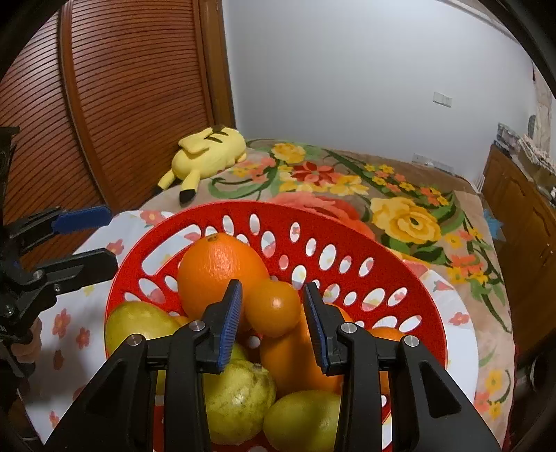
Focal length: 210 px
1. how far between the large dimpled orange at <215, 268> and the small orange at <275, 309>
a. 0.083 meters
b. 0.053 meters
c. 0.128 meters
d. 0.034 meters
b.
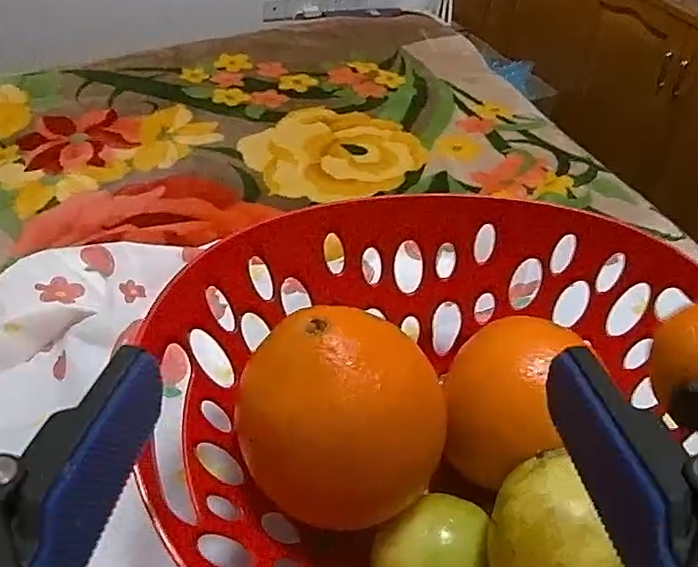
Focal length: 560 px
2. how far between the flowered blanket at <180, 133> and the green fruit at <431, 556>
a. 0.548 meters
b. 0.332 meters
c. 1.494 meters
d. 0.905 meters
d.
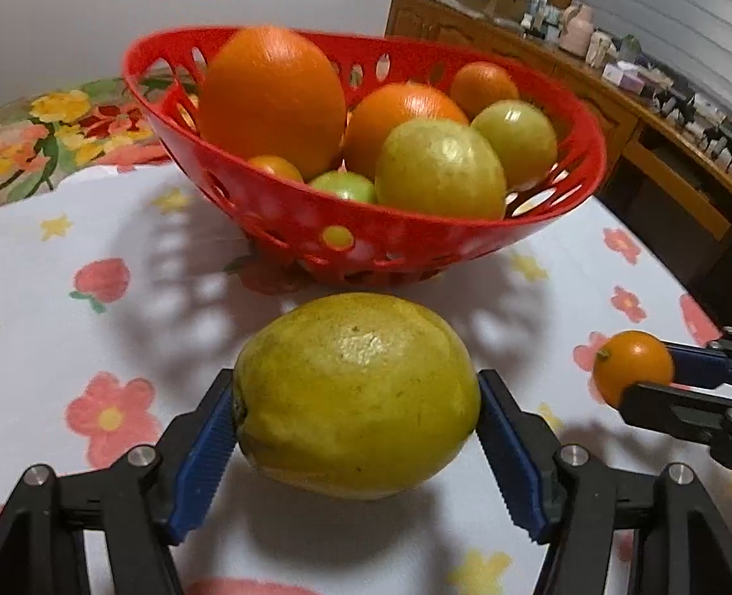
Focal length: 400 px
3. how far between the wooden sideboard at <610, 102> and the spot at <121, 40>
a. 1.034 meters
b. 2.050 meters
b.
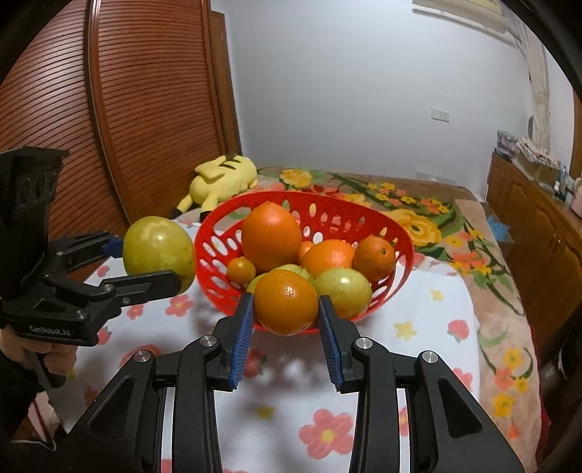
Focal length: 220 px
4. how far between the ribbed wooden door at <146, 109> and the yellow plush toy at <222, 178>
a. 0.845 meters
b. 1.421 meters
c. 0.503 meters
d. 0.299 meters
c.
